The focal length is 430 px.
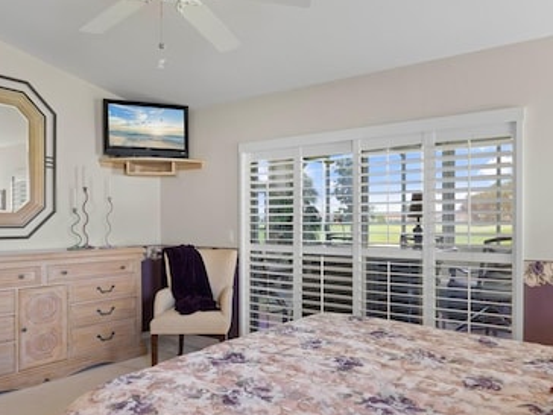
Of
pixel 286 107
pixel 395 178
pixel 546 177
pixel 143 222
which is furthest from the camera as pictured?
pixel 143 222

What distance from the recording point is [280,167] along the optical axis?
4037mm

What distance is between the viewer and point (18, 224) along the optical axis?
3862mm

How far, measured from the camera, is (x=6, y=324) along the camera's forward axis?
3293 millimetres

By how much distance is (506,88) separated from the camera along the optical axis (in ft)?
9.32

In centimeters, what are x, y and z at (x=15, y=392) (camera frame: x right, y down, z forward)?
(-189, 137, 327)

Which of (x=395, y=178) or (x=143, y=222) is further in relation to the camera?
(x=143, y=222)

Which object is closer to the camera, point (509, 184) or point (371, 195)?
point (509, 184)

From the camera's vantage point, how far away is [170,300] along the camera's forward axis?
3.88 metres

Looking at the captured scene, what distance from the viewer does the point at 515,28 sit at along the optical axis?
267cm

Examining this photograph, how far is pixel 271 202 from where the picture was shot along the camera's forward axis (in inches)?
161

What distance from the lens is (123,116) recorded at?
4.33 m

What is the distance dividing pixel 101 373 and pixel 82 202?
1595 mm

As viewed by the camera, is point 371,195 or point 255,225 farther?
point 255,225

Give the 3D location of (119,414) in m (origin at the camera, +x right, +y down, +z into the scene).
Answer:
(-0.47, 0.63, 1.33)

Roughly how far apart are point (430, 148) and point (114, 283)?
290 centimetres

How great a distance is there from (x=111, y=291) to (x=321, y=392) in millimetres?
2942

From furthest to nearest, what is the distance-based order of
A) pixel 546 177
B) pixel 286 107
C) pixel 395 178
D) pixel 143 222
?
pixel 143 222 > pixel 286 107 > pixel 395 178 > pixel 546 177

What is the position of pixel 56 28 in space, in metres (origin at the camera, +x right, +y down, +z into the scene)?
(-1.63, -1.33, 3.50)

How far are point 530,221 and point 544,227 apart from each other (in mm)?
88

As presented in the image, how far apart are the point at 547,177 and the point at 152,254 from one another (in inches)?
148

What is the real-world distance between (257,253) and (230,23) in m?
2.02

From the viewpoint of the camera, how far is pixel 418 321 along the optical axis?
125 inches
